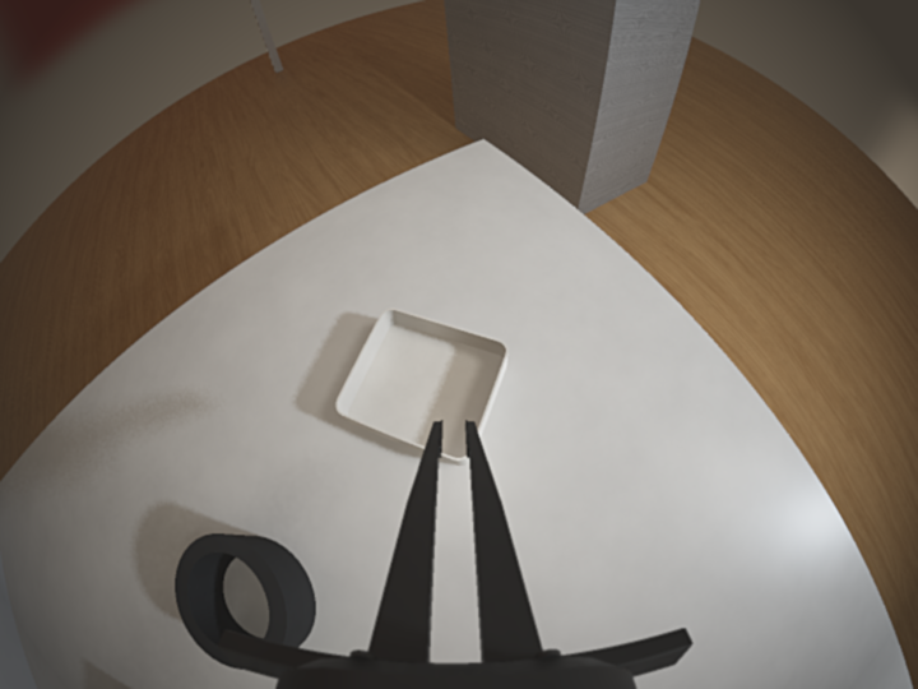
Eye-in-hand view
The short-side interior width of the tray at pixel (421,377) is 3.7 inches.
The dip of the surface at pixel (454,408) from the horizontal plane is 0°.
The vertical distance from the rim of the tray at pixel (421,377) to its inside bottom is 0.9 inches.
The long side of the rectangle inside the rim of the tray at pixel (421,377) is 4.2 inches.
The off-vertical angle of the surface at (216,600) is 0°.
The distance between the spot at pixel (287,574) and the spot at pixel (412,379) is 7.1 inches.
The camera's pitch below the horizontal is 63°.
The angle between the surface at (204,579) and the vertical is 0°.
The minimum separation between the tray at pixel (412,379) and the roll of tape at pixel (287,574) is 4.6 inches.
